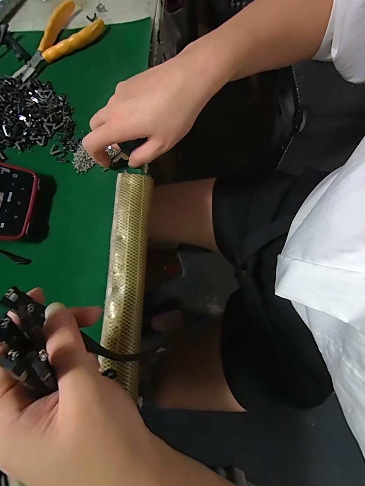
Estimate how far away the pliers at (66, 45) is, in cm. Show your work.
Edges: (74, 2), (22, 81)
True size across the view ≈ 13.7 cm
Size in the image = √((74 − 22)² + (81 − 2)²) = 95 px
Focal length ≈ 240 px
Distance from the camera = focal length × true size / size in the image = 240 × 13.7 / 95 = 34.6 cm
